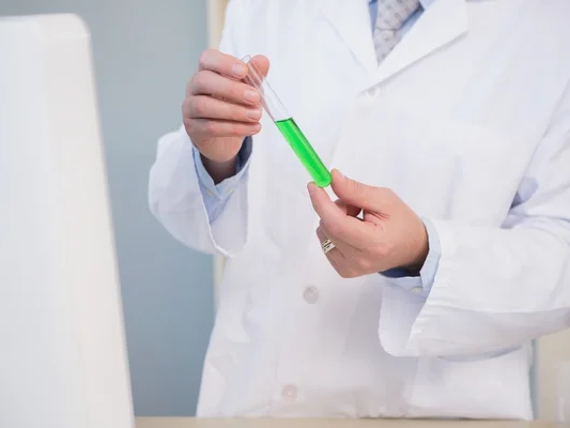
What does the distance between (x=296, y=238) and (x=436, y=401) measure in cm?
28

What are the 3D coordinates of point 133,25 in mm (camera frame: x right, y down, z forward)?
(-371, -461, 1601)

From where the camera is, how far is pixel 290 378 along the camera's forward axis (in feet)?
2.92

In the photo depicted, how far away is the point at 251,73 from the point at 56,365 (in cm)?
41

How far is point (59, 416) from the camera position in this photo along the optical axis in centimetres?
36

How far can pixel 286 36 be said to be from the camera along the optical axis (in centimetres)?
97

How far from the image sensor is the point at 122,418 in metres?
0.38

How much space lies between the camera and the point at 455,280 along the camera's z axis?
28.8 inches

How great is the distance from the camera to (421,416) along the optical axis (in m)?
0.87

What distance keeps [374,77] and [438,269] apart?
30 cm

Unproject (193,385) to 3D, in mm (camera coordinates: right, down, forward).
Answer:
(-242, 451, 1724)

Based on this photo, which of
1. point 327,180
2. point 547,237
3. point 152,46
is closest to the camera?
point 327,180

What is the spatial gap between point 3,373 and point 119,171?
131 cm

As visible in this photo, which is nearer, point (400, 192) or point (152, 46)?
point (400, 192)

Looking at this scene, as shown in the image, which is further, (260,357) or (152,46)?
(152,46)

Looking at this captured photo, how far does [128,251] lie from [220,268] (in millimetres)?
287

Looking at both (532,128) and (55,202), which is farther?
(532,128)

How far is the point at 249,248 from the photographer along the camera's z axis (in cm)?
96

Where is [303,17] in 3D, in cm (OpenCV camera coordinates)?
(3, -29, 97)

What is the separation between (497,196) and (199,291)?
98 centimetres

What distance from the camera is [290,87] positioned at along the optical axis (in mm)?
939

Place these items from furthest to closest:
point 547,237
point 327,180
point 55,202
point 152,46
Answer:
point 152,46 > point 547,237 > point 327,180 > point 55,202

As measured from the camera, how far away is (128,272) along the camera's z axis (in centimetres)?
168
